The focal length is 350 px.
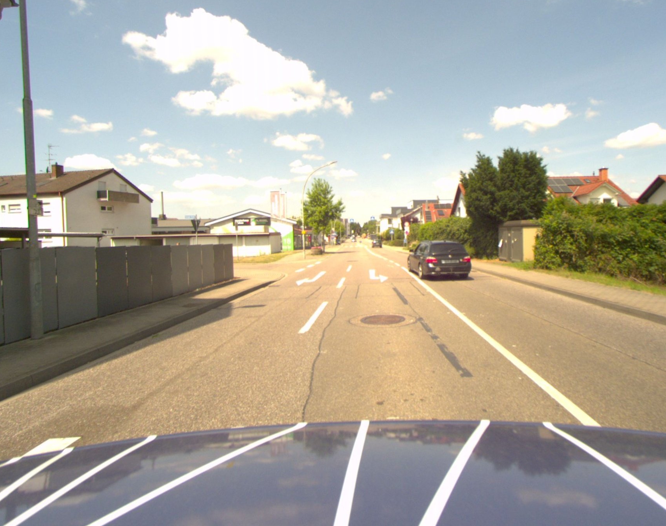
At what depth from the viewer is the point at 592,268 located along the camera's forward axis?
496 inches

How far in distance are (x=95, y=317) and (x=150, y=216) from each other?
4702 cm

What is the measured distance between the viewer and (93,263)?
7.56 metres

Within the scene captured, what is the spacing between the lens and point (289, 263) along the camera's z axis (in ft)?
87.7

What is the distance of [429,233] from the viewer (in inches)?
1447

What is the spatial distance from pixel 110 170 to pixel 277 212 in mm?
20873

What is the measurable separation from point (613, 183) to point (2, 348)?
159 feet

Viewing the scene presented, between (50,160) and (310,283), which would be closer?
(310,283)

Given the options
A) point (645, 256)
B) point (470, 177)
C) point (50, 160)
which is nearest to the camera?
point (645, 256)

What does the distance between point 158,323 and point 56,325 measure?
162cm

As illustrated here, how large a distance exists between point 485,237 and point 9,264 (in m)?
21.1

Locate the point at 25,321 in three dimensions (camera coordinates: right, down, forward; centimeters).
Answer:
(-471, 89, 606)

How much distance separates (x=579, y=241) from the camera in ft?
42.2

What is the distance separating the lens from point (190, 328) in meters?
7.77

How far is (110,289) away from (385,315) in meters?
5.86

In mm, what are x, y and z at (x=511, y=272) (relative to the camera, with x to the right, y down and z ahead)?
(7581, 396, 14345)

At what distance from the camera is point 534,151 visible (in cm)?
1805

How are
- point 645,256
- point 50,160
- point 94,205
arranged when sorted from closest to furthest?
1. point 645,256
2. point 94,205
3. point 50,160

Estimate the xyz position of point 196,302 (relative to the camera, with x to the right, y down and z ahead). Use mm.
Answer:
(-3717, 1063, 10357)

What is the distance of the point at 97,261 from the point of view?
7.63 meters

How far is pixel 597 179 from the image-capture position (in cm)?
3708

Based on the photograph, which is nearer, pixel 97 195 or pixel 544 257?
pixel 544 257

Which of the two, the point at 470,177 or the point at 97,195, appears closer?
the point at 470,177
